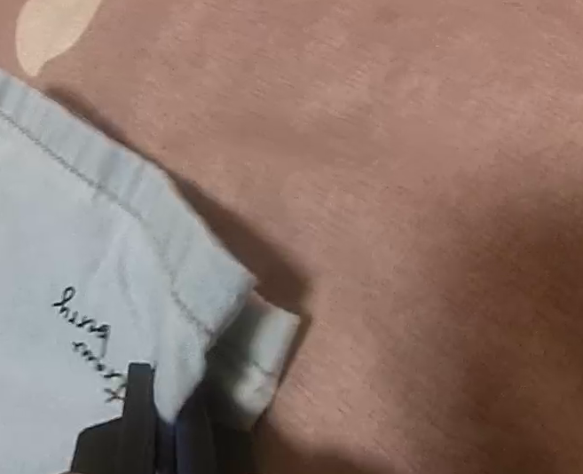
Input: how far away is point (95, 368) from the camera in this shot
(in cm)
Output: approx. 14.1 cm
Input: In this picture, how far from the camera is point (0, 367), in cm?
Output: approx. 16.0 cm
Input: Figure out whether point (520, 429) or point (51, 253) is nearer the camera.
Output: point (520, 429)
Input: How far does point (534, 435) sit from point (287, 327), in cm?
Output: approx. 6.0 cm
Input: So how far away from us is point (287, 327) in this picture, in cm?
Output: approx. 12.3 cm
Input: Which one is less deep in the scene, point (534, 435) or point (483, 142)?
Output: point (534, 435)
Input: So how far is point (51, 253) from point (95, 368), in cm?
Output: approx. 4.5 cm
